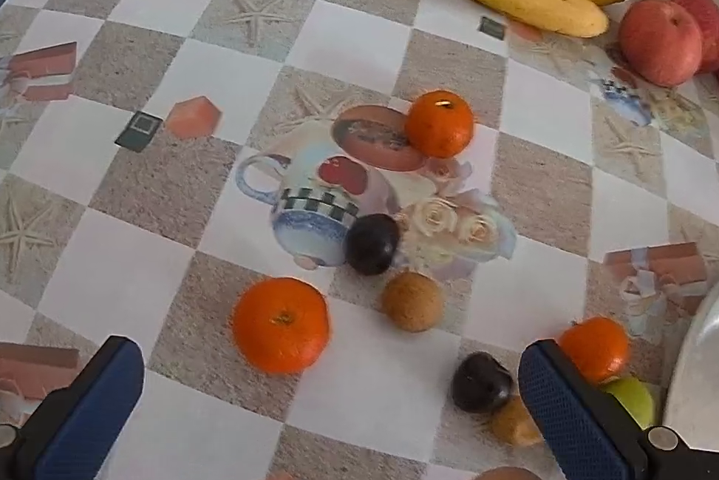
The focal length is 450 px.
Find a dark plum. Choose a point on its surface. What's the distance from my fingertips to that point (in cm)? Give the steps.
Where the fingertips would meet: at (326, 324), depth ≈ 13.1 cm
Dark plum: at (373, 242), depth ≈ 19.3 cm
Ahead = object depth − fingertip depth = 19.3 − 13.1 = 6.2 cm
Right of the fingertips ≈ 2.0 cm
Down from the fingertips ≈ -1.9 cm
Distance = √(ahead² + right² + down²) = √(6.2² + 2.0² + (-1.9)²) = 6.8 cm
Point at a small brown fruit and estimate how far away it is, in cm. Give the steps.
Location: (412, 300)
Edges: (384, 288), (442, 317)
Span in pixels = √((442 − 384)² + (317 − 288)²) = 65 px
True span ≈ 2.8 cm
Distance from the camera = focal length × true span ÷ span in pixels = 450 × 2.8 ÷ 65 = 19.4 cm
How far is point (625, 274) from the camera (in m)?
0.21
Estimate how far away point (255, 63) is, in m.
0.26
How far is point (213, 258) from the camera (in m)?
0.21
